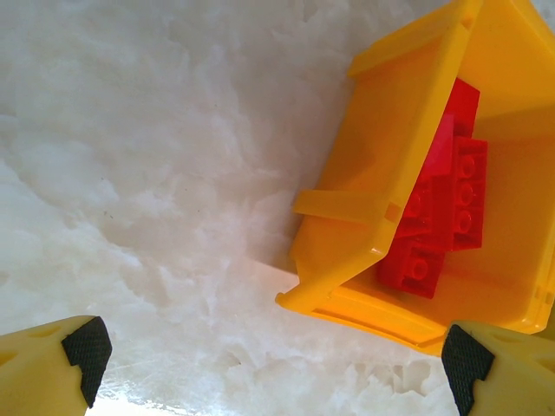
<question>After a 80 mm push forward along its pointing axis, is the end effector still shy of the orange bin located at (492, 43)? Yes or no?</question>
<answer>Yes.</answer>
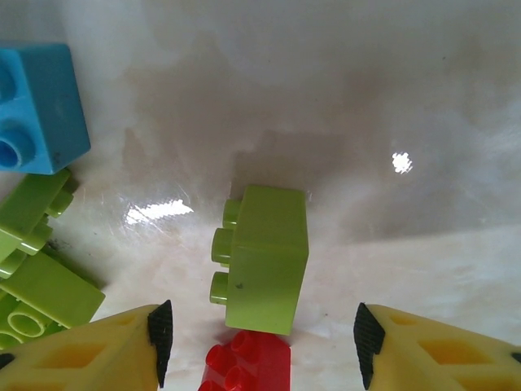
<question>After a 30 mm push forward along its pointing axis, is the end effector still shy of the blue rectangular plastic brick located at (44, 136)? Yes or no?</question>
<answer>No.</answer>
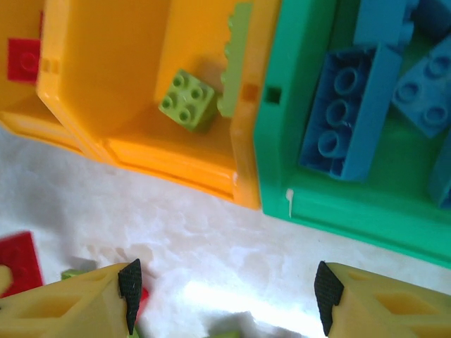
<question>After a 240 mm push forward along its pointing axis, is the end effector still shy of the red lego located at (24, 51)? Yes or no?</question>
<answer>No.</answer>
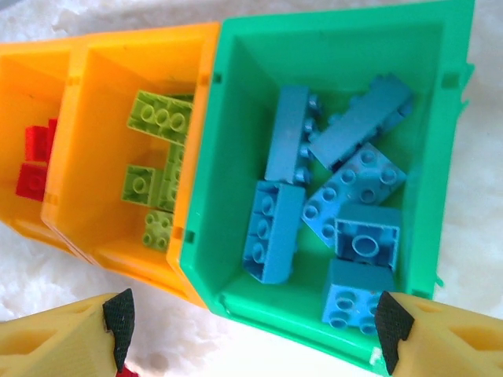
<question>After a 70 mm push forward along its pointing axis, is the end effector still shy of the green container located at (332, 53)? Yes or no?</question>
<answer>Yes.</answer>
